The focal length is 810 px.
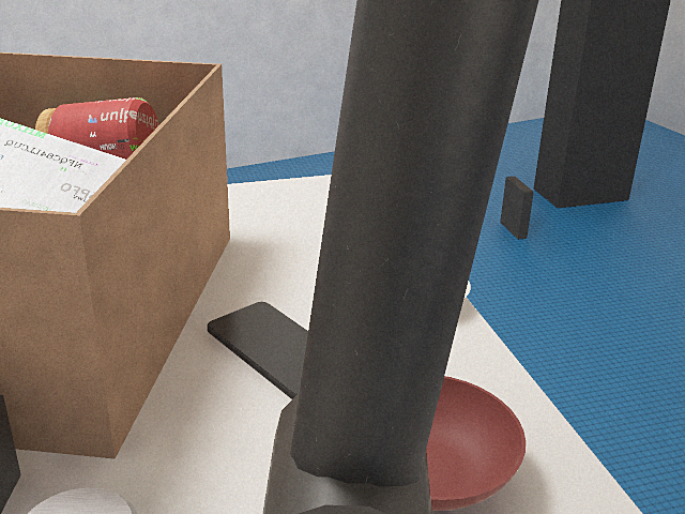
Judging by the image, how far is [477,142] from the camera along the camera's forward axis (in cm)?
32.0

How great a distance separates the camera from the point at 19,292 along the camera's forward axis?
23.31 inches

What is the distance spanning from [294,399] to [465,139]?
22.2cm

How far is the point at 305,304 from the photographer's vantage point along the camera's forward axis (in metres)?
0.877

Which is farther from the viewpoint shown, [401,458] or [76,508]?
[76,508]

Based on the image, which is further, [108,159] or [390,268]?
[108,159]

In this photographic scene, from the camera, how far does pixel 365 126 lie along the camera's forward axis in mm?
323

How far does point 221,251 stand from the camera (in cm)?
96.7

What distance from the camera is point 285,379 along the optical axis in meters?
0.745

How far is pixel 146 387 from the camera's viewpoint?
726 millimetres

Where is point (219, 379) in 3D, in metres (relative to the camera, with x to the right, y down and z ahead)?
(-0.115, 0.115, 0.756)

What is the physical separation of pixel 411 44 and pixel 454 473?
0.435 meters

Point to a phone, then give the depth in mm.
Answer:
[265,343], 796 mm

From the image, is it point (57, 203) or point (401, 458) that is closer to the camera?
point (401, 458)

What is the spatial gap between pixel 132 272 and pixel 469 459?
0.318 meters

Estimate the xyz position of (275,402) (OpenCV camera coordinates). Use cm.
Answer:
(-6.0, 13.1, 72.9)

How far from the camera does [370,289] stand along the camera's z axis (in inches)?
13.75

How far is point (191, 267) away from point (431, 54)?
58.4 cm
